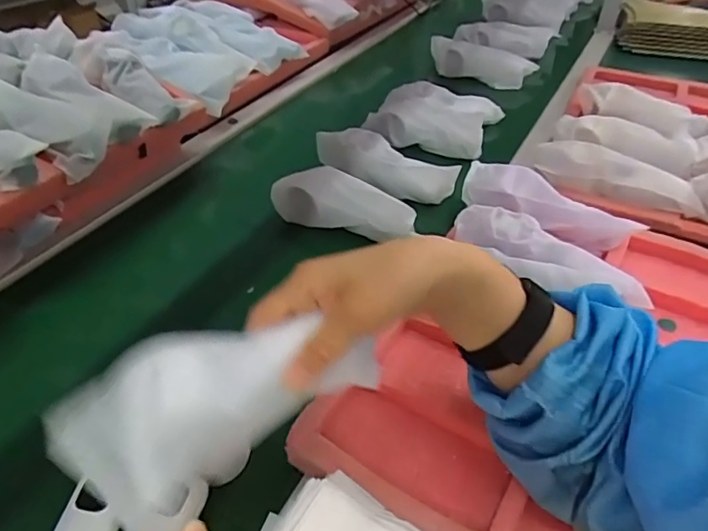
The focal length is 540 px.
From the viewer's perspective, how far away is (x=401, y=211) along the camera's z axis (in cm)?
60.9

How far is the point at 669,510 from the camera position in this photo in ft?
0.90

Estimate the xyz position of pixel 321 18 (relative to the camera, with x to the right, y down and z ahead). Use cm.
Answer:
(-6.2, -47.6, 104.1)

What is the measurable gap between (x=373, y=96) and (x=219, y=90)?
0.47m

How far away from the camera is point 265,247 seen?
65.8 cm

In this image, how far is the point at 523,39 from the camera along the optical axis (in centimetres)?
104.2

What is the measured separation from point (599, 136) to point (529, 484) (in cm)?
52.5

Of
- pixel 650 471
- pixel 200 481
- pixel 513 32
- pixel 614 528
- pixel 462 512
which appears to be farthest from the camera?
pixel 513 32

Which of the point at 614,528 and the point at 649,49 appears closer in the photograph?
the point at 614,528

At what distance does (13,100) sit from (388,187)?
44.2 cm

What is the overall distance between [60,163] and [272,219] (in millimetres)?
242

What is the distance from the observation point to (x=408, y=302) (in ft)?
1.03

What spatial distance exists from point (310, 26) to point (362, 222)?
0.61 meters

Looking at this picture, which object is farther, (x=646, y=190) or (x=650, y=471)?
(x=646, y=190)

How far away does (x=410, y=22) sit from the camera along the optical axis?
1255 mm

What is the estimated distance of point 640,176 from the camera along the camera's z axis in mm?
664

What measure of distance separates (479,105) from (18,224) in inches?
26.01

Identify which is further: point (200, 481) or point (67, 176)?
point (67, 176)

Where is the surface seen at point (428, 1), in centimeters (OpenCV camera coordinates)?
(18.2, -64.8, 132.3)

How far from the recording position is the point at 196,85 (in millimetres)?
864

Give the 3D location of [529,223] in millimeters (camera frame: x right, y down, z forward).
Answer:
(179, -43, 552)

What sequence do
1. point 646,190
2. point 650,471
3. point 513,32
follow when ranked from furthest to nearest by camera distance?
point 513,32, point 646,190, point 650,471

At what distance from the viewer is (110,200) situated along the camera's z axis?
2.199 feet
